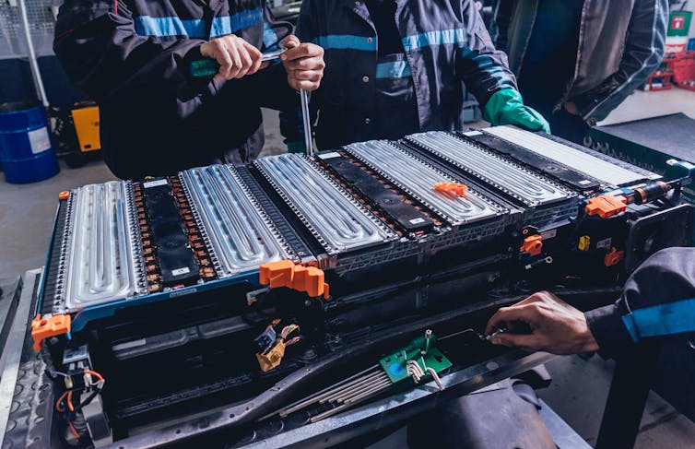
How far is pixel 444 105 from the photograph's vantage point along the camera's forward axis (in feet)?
8.49

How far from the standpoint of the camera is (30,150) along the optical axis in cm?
514

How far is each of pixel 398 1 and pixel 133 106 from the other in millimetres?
1296

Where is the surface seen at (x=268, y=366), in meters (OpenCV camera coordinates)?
(-0.19, 0.35, 1.25)

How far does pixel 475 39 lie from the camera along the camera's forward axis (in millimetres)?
2498

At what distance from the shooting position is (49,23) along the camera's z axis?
18.3ft

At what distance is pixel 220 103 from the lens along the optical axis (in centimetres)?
207

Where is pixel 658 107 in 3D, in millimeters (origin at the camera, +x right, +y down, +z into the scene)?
(4629, -1742, 7570)

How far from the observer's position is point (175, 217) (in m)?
1.43

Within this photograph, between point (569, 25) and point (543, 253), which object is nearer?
point (543, 253)

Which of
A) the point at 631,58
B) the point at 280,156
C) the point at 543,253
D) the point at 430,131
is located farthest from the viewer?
the point at 631,58

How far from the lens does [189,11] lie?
1938 mm

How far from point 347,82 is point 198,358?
1624mm

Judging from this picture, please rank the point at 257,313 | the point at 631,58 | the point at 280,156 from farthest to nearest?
the point at 631,58 → the point at 280,156 → the point at 257,313

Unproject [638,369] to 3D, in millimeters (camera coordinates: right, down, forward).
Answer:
(810, 403, 1418)

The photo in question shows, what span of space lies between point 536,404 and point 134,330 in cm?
122

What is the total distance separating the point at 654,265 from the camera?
1352 mm

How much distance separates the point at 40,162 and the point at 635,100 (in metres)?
8.29

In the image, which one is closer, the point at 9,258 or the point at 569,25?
the point at 569,25

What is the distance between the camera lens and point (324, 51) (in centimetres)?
249

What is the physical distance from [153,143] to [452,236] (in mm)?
1310

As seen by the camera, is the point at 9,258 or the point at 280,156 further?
the point at 9,258

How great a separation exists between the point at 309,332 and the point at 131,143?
3.92 feet
